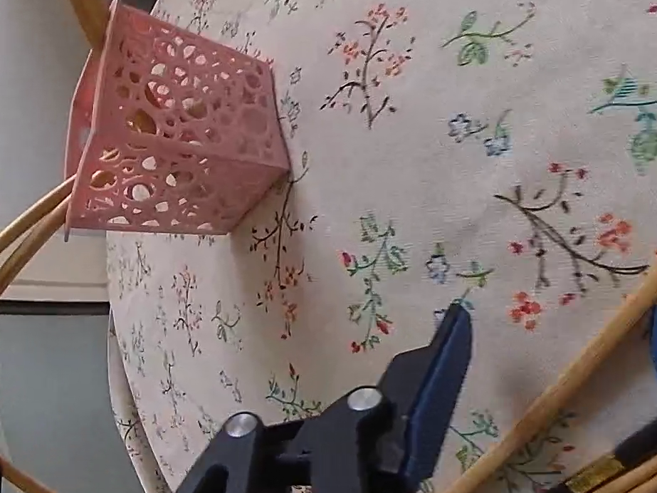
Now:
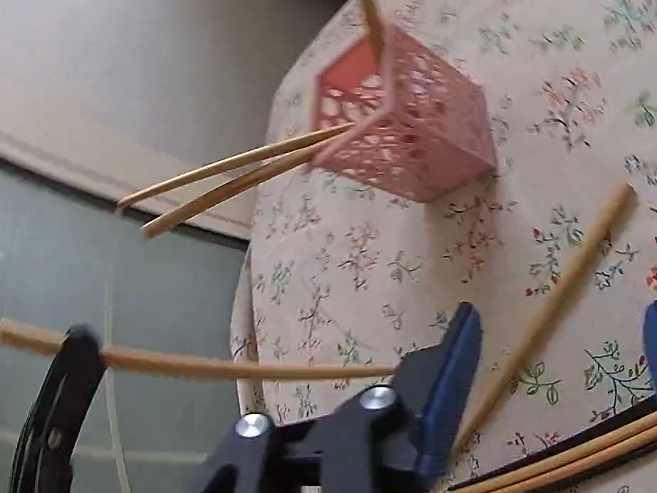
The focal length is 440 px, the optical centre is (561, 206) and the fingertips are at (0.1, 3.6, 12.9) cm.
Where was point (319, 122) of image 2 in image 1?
[76, 161]
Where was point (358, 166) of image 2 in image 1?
[119, 213]
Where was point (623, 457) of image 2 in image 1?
out of view
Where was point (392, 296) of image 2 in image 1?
[224, 361]
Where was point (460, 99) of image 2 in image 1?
[232, 87]
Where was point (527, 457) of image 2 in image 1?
out of view
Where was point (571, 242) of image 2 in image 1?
[391, 267]
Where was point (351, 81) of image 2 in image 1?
[90, 99]
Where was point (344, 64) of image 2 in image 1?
[88, 77]
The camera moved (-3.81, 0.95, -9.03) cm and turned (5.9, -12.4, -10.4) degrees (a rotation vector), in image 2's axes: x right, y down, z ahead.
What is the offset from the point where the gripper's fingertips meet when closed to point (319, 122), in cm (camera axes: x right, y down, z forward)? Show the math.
Match in image 1: (76, 161)
Lens distortion: too large to triangulate
Depth by eye ≈ 23.9 cm
Right of the camera ≈ -15.0 cm
Down from the camera ≈ -5.2 cm
From the fingertips = (right, down, depth) − fingertips = (-15.0, -5.2, 23.9) − (0.1, 3.6, 12.9) = (-15.1, -8.8, 11.0) cm
Is that point where the fingertips would close? no
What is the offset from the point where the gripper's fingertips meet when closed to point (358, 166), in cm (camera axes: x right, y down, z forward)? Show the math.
Match in image 1: (119, 213)
Lens distortion: too large to triangulate
Depth by eye ≈ 24.3 cm
Right of the camera ≈ -12.2 cm
Down from the camera ≈ -2.4 cm
From the fingertips = (right, down, depth) − fingertips = (-12.2, -2.4, 24.3) − (0.1, 3.6, 12.9) = (-12.3, -6.0, 11.4) cm
Is that point where the fingertips would close? no
